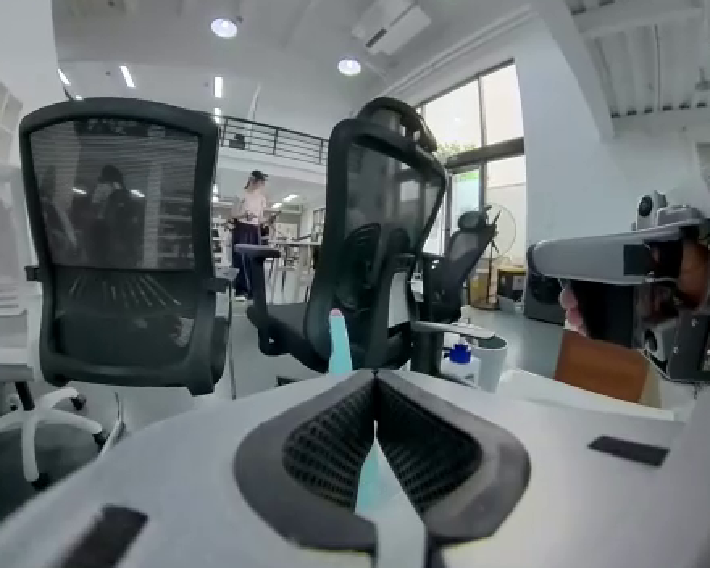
The z-distance from the camera to the spray bottle seen at 338,338 is 0.8 ft.
The camera is separated from the point at 459,192 by 14.0 ft.
Along the depth axis, the point at 480,57 lies beyond the point at 454,255 by 4.8 ft.
distance from the point at 454,255 to the point at 459,192 is roughly 11.3 ft
Seen from the camera, the point at 552,157 lies at a depth of 8.3 ft.
